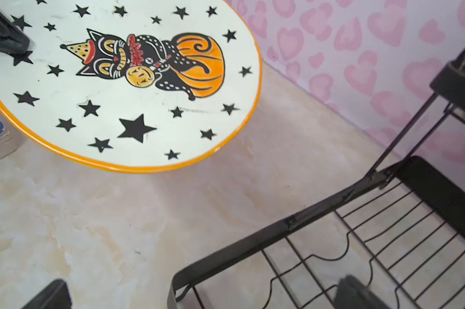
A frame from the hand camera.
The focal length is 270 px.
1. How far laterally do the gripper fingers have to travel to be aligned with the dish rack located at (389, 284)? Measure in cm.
Just about 24 centimeters to the right.
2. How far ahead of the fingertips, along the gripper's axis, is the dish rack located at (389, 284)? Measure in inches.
I'd say 6 inches.
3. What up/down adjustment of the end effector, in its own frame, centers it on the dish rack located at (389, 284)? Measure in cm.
The gripper should go 21 centimeters down.
